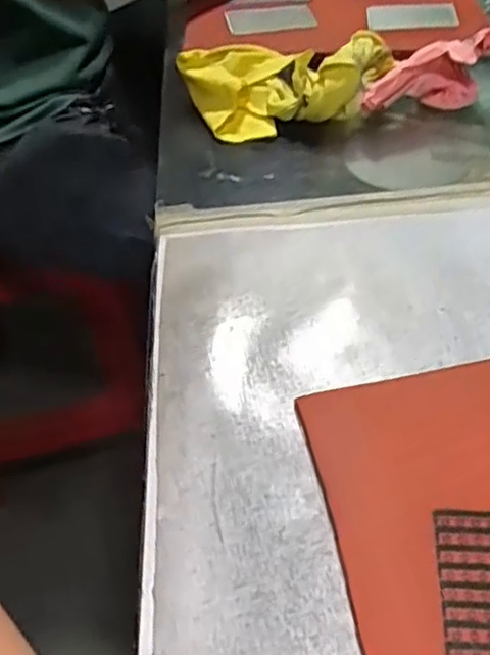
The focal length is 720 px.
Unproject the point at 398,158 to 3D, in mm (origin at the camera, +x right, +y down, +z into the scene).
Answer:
(119, -130, 545)

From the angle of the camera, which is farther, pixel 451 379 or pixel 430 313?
pixel 430 313

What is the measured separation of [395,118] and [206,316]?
0.903 feet

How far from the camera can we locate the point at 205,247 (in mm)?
473

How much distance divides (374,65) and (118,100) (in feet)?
1.319

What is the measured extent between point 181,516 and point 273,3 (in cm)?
57.6

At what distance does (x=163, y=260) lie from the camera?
46.7 centimetres

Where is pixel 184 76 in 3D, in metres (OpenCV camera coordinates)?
(-0.050, -0.207, 0.588)

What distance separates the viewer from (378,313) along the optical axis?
0.415m

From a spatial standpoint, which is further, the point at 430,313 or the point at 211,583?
the point at 430,313

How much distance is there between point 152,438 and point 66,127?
21.85 inches

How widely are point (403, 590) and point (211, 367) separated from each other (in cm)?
15.7

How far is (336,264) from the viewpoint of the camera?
44.8 cm

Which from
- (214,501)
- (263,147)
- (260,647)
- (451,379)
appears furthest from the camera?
(263,147)

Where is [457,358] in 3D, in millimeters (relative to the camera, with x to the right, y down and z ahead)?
(117, 17, 389)

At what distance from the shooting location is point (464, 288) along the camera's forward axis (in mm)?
423

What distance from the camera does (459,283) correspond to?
42.6 cm

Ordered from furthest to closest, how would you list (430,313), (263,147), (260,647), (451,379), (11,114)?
1. (11,114)
2. (263,147)
3. (430,313)
4. (451,379)
5. (260,647)

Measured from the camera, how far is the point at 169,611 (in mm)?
308

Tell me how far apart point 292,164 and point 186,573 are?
0.323 metres

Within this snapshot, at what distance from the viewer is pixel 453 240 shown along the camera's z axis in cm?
45.7

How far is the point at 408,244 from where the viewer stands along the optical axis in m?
0.452

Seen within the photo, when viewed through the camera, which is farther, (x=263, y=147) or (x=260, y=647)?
(x=263, y=147)
